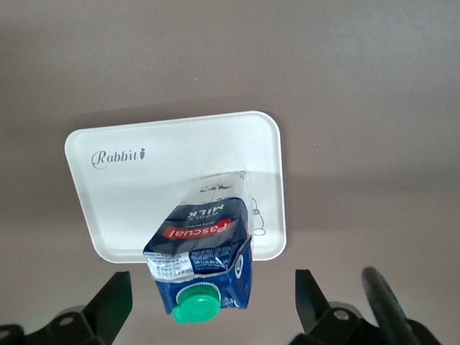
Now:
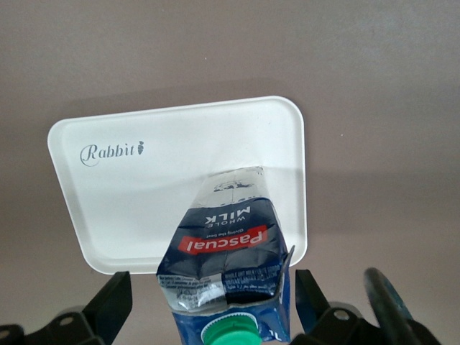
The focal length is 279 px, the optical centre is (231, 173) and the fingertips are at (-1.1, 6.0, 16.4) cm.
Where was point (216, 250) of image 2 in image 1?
[191, 237]
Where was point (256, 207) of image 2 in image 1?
[228, 205]
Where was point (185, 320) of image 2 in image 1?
[164, 286]
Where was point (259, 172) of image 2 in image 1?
[241, 176]
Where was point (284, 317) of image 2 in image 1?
[240, 288]
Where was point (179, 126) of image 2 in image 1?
[174, 136]
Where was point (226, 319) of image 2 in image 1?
[194, 287]
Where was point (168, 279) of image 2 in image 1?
[151, 255]
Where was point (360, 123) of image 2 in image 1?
[331, 134]
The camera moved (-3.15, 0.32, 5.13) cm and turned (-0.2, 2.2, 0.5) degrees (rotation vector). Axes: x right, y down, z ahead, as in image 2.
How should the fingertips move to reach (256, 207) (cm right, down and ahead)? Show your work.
Same point in image 1: (228, 205)
Lens distortion: small
Without the rotation = (228, 205) rotated by (0.2, -2.2, -0.5) degrees = (218, 204)
Shift in x = 218 − 256 = -38 px
Pixels from centre = 218 − 231 = -13 px
Depth = (focal length × move right − pixels from centre × move ahead) ÷ shift = (279 × (-3.15) − (-13) × 5.13) ÷ (-38) = (-878.85 − (-66.69)) ÷ (-38) = -812.16 ÷ (-38) = 21.4 cm
Right of the camera = (x − centre x) × depth ÷ focal length = (256 − 231) × 21.4 ÷ 279 = 1.9 cm
Down from the camera = (y − centre y) × depth ÷ focal length = (207 − 173) × 21.4 ÷ 279 = 2.6 cm
Offset = (right, down, depth) − fingertips = (1.9, 2.6, 21.4) − (-1.1, 6.0, 16.4) = (3.0, -3.4, 5.0) cm
Is that point where the fingertips would close? no
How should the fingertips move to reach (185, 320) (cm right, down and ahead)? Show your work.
Same point in image 1: (164, 286)
Lens distortion: small
Without the rotation = (164, 286) rotated by (0.2, -2.2, -0.5) degrees = (154, 287)
Shift in y = 287 − 320 = -33 px
Pixels from centre = 287 − 173 = 114 px
Depth = (focal length × move down − pixels from centre × move ahead) ÷ shift = (279 × 0.32 − 114 × 5.13) ÷ (-33) = (89.28 − 584.82) ÷ (-33) = -495.54 ÷ (-33) = 15.0 cm
Right of the camera = (x − centre x) × depth ÷ focal length = (185 − 231) × 15.0 ÷ 279 = -2.5 cm
Down from the camera = (y − centre y) × depth ÷ focal length = (320 − 173) × 15.0 ÷ 279 = 7.9 cm
Offset = (right, down, depth) − fingertips = (-2.5, 7.9, 15.0) − (-1.1, 6.0, 16.4) = (-1.4, 1.9, -1.4) cm
Is that point where the fingertips would close? maybe
